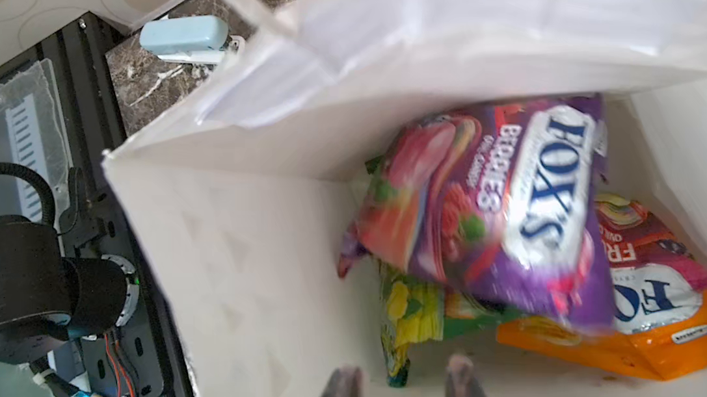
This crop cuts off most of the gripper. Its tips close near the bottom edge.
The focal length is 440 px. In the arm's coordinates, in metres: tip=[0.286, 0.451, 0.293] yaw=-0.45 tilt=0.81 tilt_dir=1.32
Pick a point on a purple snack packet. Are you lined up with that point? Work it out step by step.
Purple snack packet: at (507, 212)
Spot straight below the gripper: (447, 336)
Gap right in the image ~ 0.030 m
Gap up in the image ~ 0.050 m
Image right, in the arm's axes = (cos(yaw), sin(yaw)) = (cos(-0.45), sin(-0.45)) = (0.900, -0.435)
Image up, in the arm's axes = (-sin(yaw), cos(yaw)) = (0.435, 0.900)
Move = gap right * image right + gap up * image up = 0.030 * (0.900, -0.435) + 0.050 * (0.435, 0.900) = (0.049, 0.032) m
Goal = tip + move = (0.286, 0.451) + (0.049, 0.032) = (0.335, 0.483) m
Distance to move = sqrt(0.049**2 + 0.032**2) = 0.059 m
Lined up (within 0.02 m)? 0.059 >= 0.02, so no
